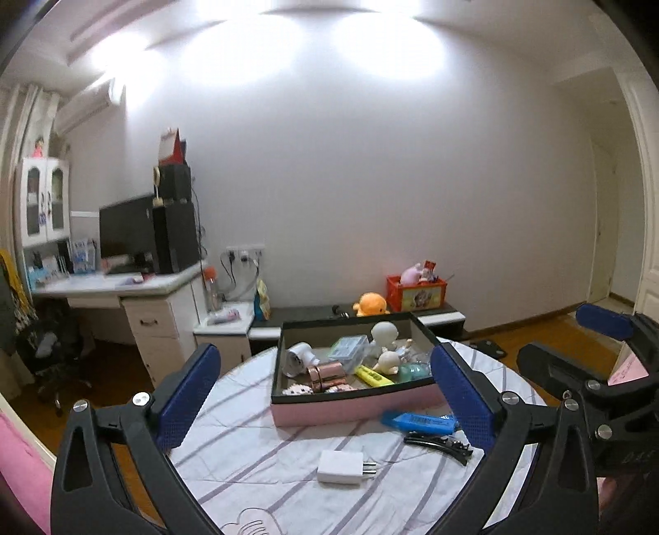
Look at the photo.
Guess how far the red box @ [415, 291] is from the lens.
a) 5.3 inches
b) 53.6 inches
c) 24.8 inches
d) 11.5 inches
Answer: b) 53.6 inches
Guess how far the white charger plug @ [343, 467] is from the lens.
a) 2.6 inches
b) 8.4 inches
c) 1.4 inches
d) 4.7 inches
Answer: b) 8.4 inches
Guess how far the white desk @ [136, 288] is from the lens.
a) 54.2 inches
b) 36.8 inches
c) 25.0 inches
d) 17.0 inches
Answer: b) 36.8 inches
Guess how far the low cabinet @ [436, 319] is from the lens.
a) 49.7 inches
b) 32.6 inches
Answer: a) 49.7 inches
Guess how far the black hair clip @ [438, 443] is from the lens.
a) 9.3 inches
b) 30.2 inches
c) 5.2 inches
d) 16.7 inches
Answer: a) 9.3 inches
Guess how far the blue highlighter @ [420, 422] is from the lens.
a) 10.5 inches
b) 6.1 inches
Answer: a) 10.5 inches
